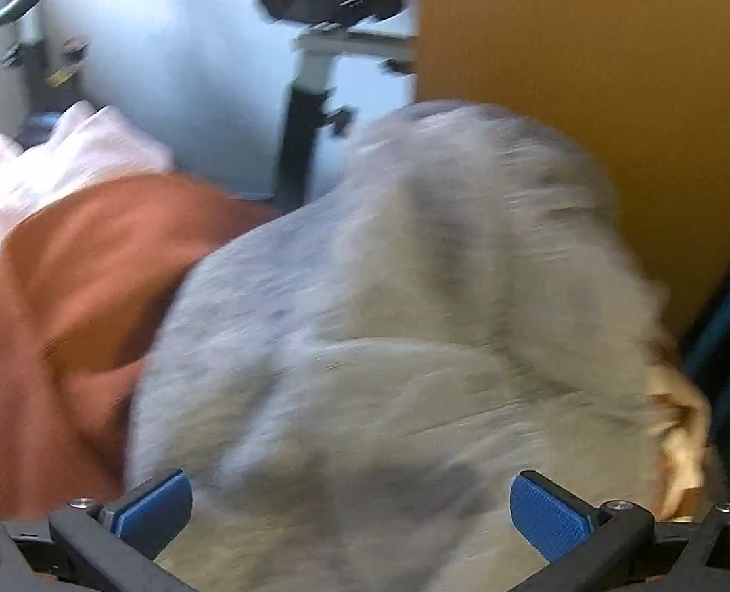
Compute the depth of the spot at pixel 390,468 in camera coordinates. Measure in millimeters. approx. 148 millimetres
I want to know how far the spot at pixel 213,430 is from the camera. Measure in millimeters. approx. 159 millimetres
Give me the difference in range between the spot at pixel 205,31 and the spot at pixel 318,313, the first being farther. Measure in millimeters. approx. 836 millimetres
